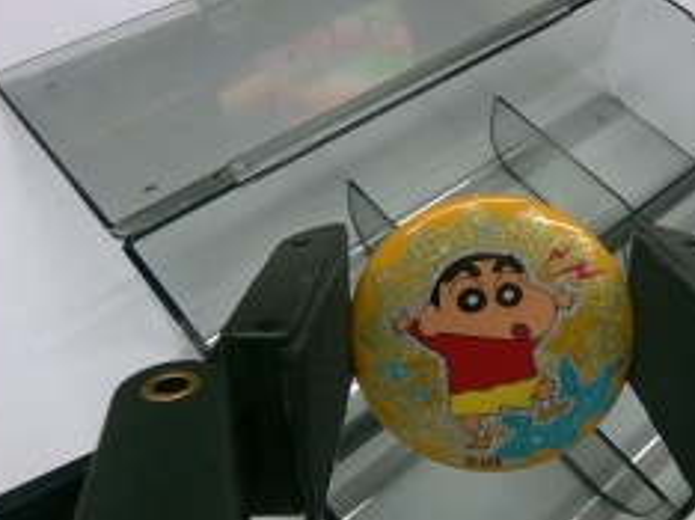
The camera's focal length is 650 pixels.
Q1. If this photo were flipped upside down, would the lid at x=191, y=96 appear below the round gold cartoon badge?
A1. yes

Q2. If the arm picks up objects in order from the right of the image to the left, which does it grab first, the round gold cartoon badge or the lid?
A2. the round gold cartoon badge

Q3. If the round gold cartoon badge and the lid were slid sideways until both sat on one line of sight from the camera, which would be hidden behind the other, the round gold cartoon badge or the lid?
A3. the lid

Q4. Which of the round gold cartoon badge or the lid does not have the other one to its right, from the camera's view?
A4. the round gold cartoon badge

